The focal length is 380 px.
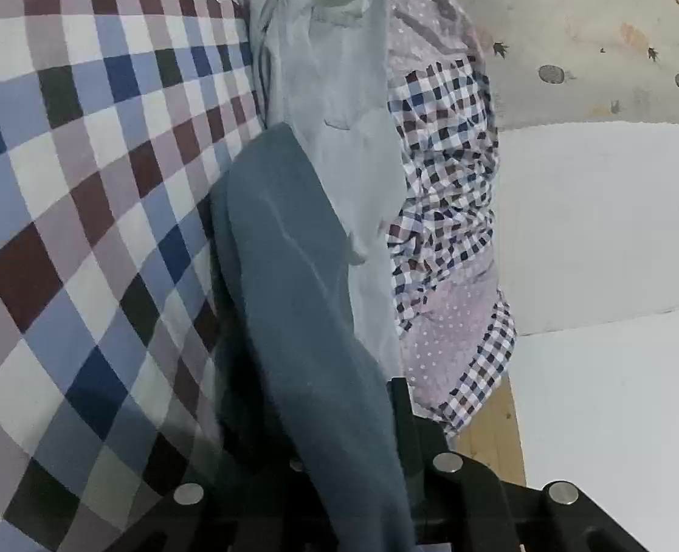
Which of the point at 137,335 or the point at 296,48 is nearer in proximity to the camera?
the point at 137,335

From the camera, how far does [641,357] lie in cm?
130.9

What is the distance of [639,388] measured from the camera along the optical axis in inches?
47.32

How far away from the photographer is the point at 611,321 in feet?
4.989

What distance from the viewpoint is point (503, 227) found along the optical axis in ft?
4.374

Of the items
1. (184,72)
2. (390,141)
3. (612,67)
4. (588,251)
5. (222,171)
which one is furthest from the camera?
(588,251)

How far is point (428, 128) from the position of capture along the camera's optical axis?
2.230 feet

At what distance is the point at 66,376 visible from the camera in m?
0.099

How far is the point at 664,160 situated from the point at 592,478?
127.6 cm

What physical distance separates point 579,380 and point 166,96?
68.56 inches

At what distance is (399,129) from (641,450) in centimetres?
148.0

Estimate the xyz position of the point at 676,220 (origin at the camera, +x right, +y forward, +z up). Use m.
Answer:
(1.465, 1.136, 0.268)

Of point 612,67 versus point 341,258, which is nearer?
point 341,258

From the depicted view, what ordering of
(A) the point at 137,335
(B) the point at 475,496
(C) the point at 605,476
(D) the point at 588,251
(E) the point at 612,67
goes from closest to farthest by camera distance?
(B) the point at 475,496 → (A) the point at 137,335 → (E) the point at 612,67 → (C) the point at 605,476 → (D) the point at 588,251

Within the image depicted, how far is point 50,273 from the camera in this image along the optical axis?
9.8 centimetres

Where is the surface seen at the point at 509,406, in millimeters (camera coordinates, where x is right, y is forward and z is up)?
(674, 1328, -522)

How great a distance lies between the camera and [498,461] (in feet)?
3.807

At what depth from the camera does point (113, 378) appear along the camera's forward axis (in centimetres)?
12.1

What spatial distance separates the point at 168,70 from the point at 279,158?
0.433 ft

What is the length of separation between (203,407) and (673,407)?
180.3 cm

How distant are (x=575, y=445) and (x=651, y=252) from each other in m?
0.935

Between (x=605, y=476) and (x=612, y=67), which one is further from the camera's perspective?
(x=605, y=476)

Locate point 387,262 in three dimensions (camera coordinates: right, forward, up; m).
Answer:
(0.085, 0.663, 0.024)
